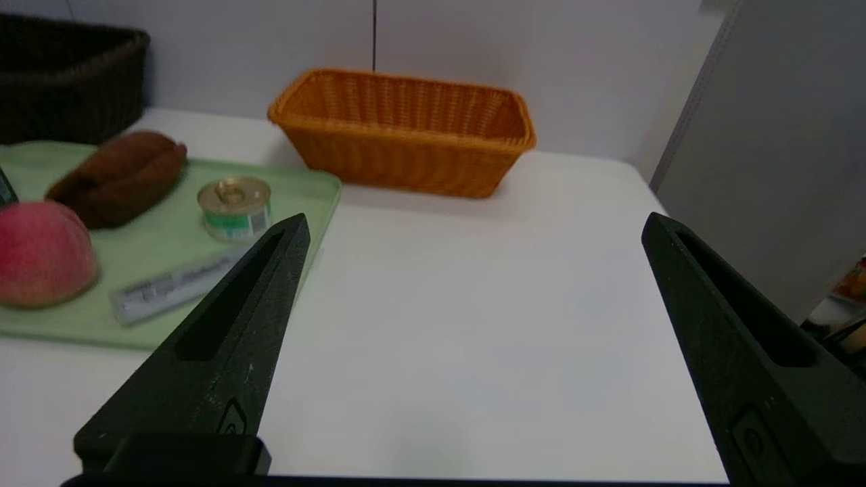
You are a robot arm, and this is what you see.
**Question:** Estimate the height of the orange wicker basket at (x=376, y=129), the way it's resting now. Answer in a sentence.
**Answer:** The orange wicker basket at (x=376, y=129) rises 0.09 metres from the table.

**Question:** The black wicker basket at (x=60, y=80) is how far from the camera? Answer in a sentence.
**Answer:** The distance from the camera to the black wicker basket at (x=60, y=80) is 0.45 metres.

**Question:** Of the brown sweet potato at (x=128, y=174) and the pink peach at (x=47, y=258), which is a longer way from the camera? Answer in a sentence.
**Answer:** Between the pink peach at (x=47, y=258) and the brown sweet potato at (x=128, y=174), the one that lies farther from the camera is the brown sweet potato.

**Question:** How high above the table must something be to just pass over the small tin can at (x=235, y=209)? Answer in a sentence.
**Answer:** The top of the small tin can at (x=235, y=209) is 0.04 metres above the table.

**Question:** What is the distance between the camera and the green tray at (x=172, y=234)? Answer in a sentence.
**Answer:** The green tray at (x=172, y=234) appears at a camera distance of 0.41 metres.

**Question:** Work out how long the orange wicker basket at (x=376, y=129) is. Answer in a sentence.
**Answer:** The longest measurement of the orange wicker basket at (x=376, y=129) is around 0.27 metres.

